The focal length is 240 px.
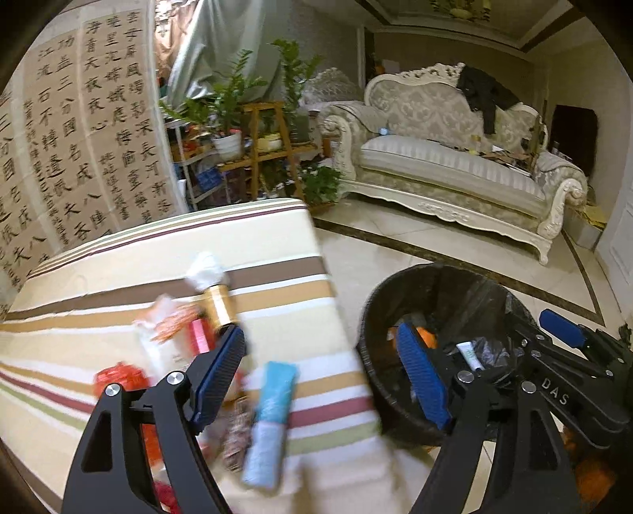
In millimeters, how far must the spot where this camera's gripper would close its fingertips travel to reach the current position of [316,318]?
76

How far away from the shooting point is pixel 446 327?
1.209 feet

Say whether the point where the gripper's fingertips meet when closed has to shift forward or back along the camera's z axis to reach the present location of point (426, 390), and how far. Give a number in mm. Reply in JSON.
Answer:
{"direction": "back", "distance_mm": 54}

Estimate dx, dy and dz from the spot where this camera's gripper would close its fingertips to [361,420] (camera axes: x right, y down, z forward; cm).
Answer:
(2.8, 6.7, 0.5)

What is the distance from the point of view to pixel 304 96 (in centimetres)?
249.7

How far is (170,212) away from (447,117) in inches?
79.01

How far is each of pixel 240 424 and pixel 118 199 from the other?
41.23 inches

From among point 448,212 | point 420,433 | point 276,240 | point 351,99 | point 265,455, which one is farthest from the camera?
point 351,99

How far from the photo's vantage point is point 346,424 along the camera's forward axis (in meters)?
0.134

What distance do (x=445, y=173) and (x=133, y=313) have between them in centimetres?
149.5

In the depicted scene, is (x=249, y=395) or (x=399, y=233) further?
(x=399, y=233)

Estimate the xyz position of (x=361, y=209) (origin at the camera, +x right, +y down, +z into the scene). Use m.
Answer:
(0.286, -0.388, 1.634)

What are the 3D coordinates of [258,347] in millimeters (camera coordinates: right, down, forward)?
(-50, 66, 184)

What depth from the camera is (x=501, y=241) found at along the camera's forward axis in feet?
4.317

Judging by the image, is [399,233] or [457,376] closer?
[457,376]

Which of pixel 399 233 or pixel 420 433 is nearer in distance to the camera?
pixel 420 433

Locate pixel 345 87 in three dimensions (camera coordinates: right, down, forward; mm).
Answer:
(395, -2759, 3001)

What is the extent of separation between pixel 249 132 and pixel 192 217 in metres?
1.023

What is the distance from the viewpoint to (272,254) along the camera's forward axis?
0.278 meters

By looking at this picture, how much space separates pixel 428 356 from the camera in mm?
83

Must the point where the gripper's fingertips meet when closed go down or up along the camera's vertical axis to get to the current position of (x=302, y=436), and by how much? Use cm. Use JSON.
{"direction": "down", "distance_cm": 7.6}

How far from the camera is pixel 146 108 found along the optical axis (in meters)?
0.655

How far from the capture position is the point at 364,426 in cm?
13.2

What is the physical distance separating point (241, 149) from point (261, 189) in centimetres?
29.5

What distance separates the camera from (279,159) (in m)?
1.259

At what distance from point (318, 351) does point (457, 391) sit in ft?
0.415

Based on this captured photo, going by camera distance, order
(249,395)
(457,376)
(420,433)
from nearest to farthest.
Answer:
(457,376)
(249,395)
(420,433)
